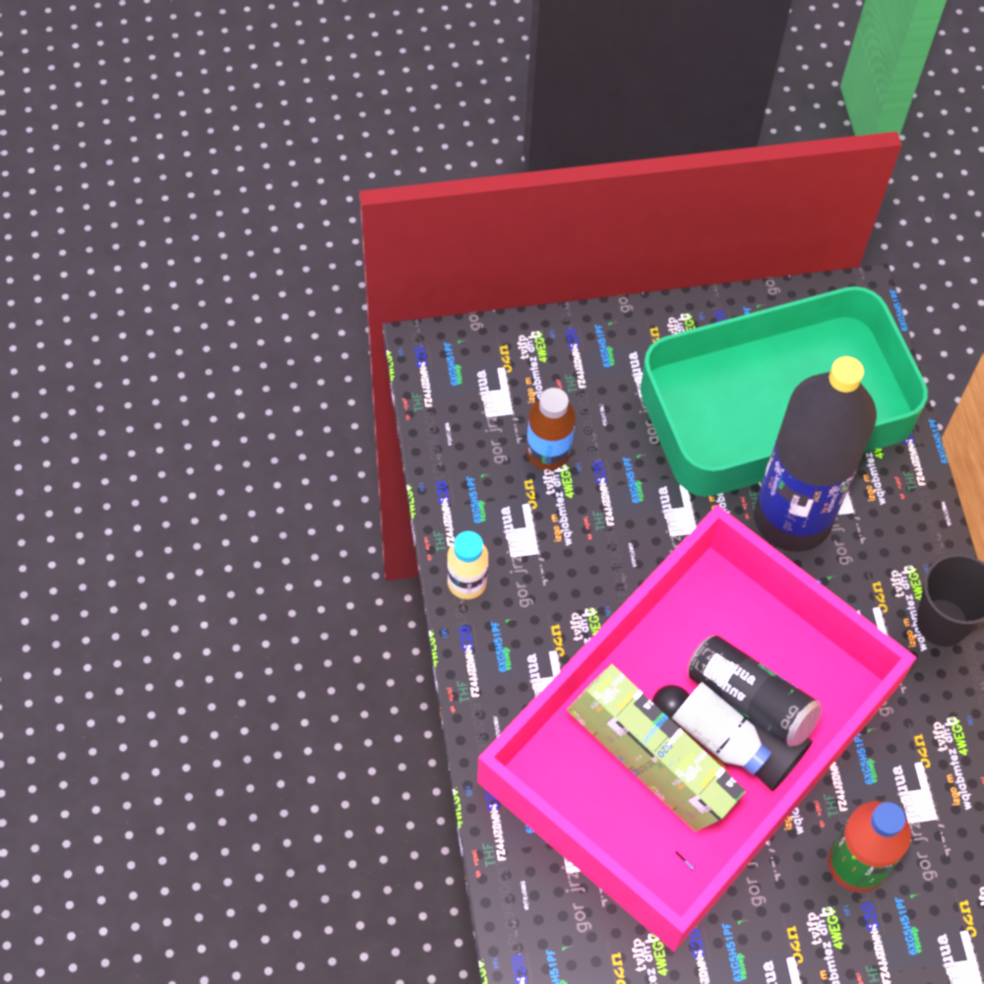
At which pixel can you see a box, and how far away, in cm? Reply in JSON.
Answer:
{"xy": [655, 750], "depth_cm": 179.2}

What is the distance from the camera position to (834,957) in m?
1.837

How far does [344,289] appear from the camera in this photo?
10.646 ft

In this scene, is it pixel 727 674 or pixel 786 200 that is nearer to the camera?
pixel 727 674

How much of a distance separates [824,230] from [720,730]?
28.98 inches

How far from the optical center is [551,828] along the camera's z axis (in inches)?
72.29

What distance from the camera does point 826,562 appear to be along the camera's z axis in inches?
80.17

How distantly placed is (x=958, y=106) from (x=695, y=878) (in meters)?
2.050

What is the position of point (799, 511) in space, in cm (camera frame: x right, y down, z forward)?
(32.3, 2.0, 195.8)

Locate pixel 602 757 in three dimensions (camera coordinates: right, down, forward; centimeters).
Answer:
(11.4, 27.4, 192.4)

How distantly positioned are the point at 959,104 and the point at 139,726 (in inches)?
73.85

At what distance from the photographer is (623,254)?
226.4 centimetres

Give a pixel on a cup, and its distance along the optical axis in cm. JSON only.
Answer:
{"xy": [952, 599], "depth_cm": 200.9}

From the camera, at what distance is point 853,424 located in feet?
5.977

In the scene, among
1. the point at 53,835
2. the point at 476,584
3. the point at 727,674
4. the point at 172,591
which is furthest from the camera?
the point at 172,591

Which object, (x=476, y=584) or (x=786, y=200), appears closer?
(x=476, y=584)

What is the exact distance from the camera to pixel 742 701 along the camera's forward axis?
1.849m

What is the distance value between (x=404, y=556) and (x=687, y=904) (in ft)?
3.799

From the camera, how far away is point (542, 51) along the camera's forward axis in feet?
10.063
